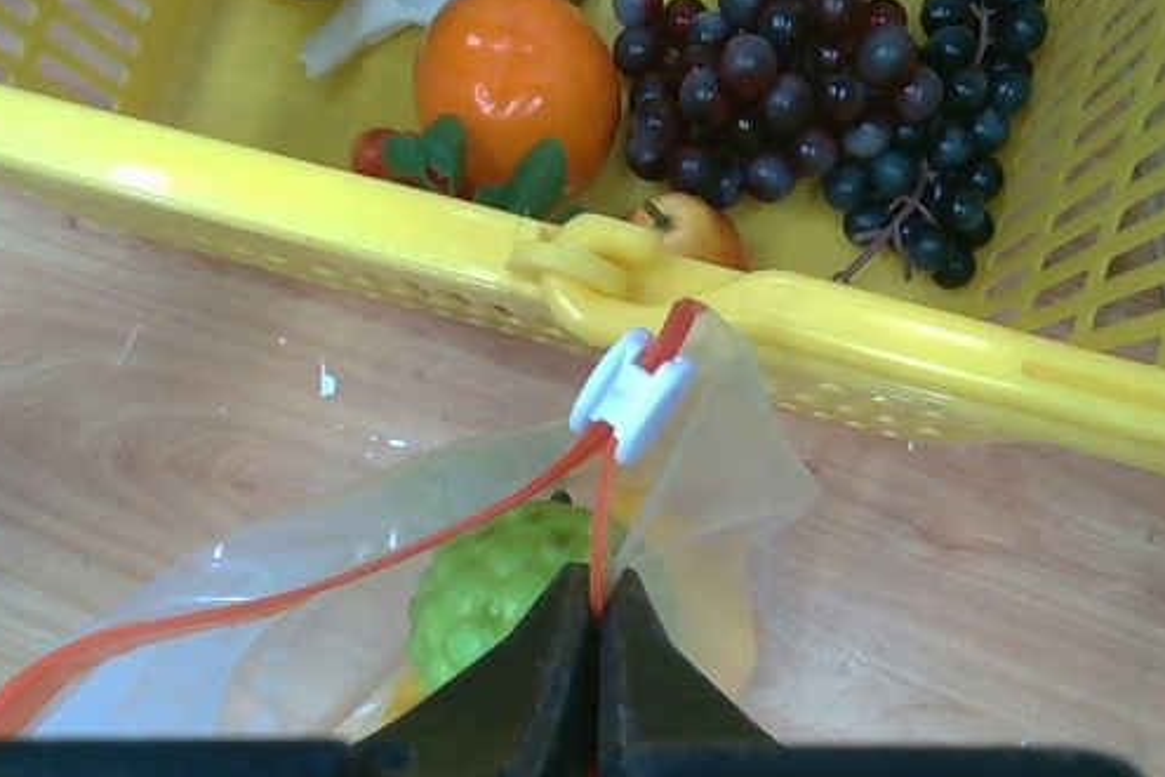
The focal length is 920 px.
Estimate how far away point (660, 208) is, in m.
0.311
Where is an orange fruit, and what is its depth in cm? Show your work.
Position in the image: (511, 60)
Opposite edges: (413, 76), (619, 92)
Apparent size = sqrt((619 - 413)^2 + (92 - 76)^2) = 207 px
Actual size ≈ 8.1 cm
Distance = focal length * actual size / apparent size = 920 * 8.1 / 207 = 36.0 cm
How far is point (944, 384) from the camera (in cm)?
14.8
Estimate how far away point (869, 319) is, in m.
0.147
